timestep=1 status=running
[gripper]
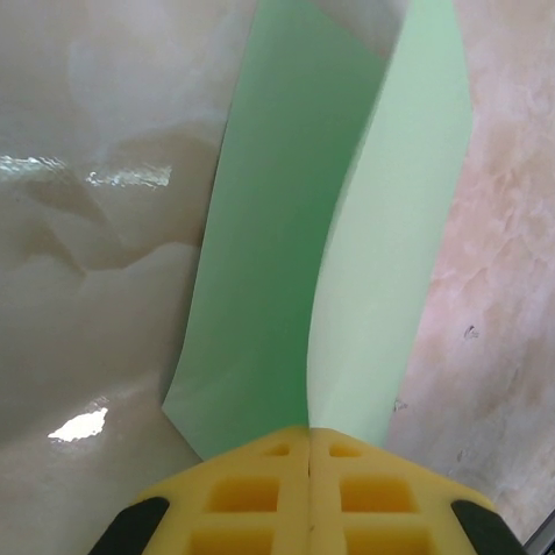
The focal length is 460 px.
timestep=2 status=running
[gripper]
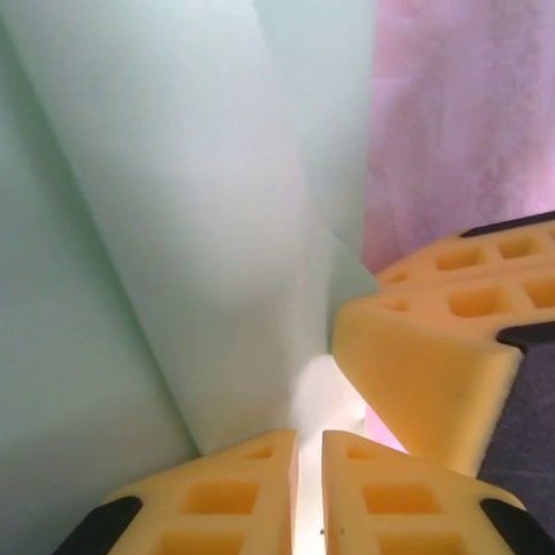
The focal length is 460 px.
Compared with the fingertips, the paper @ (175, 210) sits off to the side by 2.0 centimetres left.
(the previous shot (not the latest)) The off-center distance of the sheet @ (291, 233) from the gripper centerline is 0.5 centimetres left.
